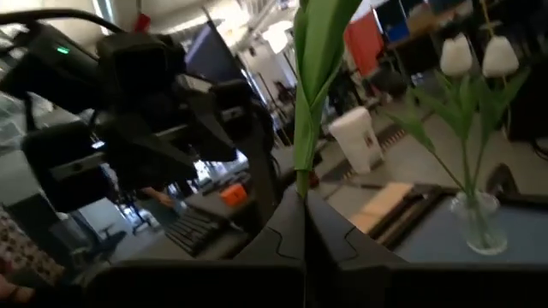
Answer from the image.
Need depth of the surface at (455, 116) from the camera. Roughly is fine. 0.41 meters
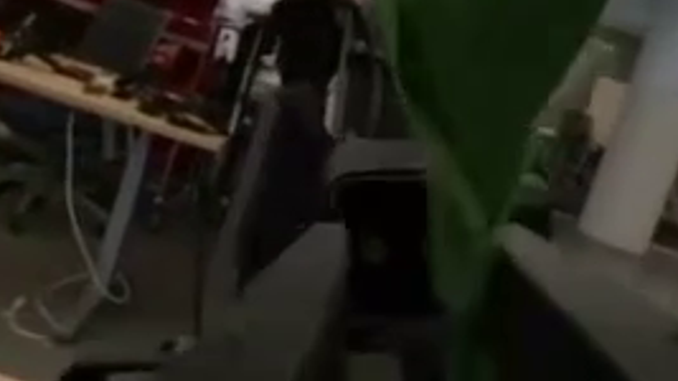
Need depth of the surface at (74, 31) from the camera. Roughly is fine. 3.50 meters
